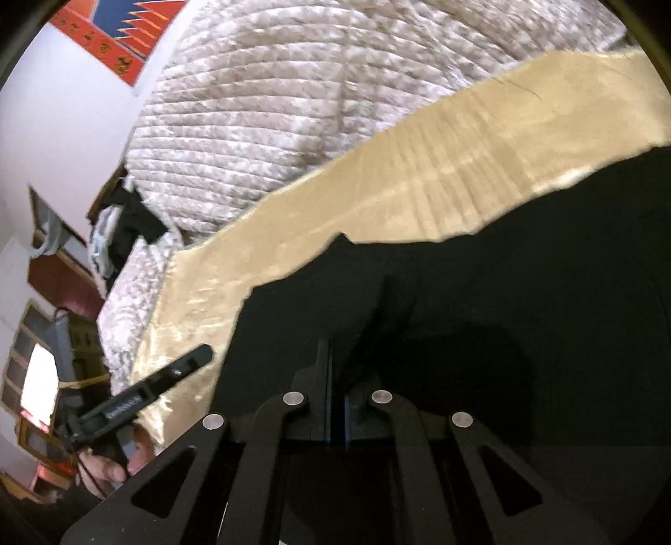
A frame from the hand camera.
What's the camera depth reading for the spot at <280, 163>? I need it in cm. About 46.2 centimeters
How much is the distance from the spot at <299, 311> to the spot at <438, 157>? I need it in cm. About 19.5 centimeters
Work out how far the spot at <165, 385> is from the camera's viewpoint. I need it in cm. About 15.4 centimeters
What distance separates the spot at <438, 157> from the camera? I need it in cm. About 21.8 centimeters
how far away is the spot at <211, 119> from the camera in this shot
I need it in cm. About 43.7 centimeters
Tell me the distance from the viewpoint to the spot at <276, 425>. I need it in cm. About 6.5 centimeters
please estimate depth for the spot at <299, 311>
I need it in cm. About 17.1 centimeters
